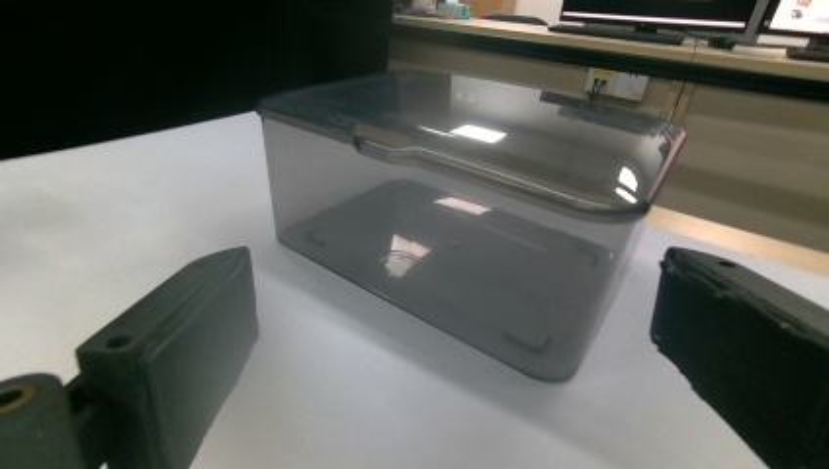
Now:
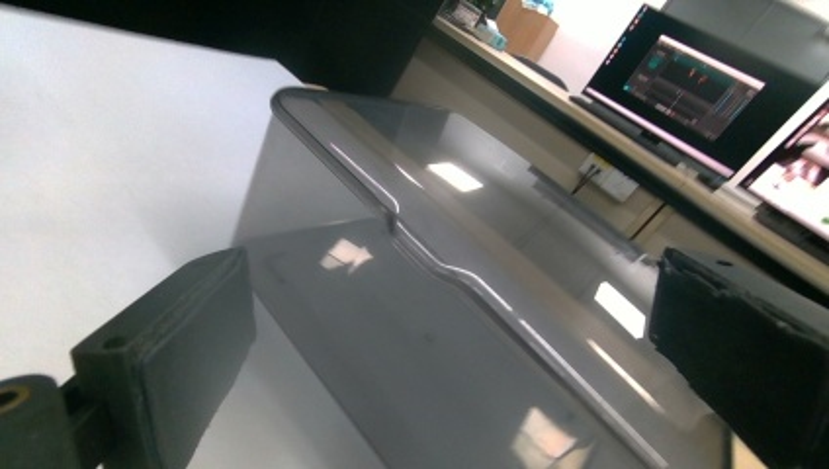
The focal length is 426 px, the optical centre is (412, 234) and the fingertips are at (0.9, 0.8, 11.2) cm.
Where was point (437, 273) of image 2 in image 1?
[398, 159]
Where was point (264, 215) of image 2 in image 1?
[292, 202]
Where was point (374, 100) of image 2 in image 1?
[348, 81]
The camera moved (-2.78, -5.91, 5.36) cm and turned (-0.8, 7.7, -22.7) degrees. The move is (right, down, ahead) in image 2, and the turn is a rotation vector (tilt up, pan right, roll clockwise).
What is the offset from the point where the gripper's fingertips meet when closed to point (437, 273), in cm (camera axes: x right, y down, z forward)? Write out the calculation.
Same point in image 1: (398, 159)
Lens distortion: small
Without the rotation = (398, 159) rotated by (0.8, -7.7, 22.7) degrees = (373, 141)
Disparity in y = 141 − 273 = -132 px
Pixels from centre = 141 − 234 = -93 px
Depth = (focal length × move down − pixels from centre × move ahead) / disparity = (426 × (-5.91) − (-93) × 5.36) / (-132) = (-2517.66 − (-498.48)) / (-132) = -2019.18 / (-132) = 15.3 cm
Right of the camera = (x − centre x) × depth / focal length = (437 − 412) × 15.3 / 426 = 0.9 cm
Down from the camera = (y − centre y) × depth / focal length = (273 − 234) × 15.3 / 426 = 1.4 cm
From the fingertips = (right, down, depth) − fingertips = (0.9, 1.4, 15.3) − (0.9, 0.8, 11.2) = (0.0, 0.6, 4.1) cm
Would closing now pinch that exact spot? no
